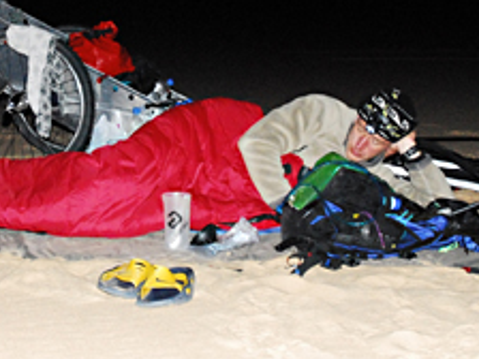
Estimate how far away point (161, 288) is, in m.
2.56
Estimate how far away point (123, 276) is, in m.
2.64
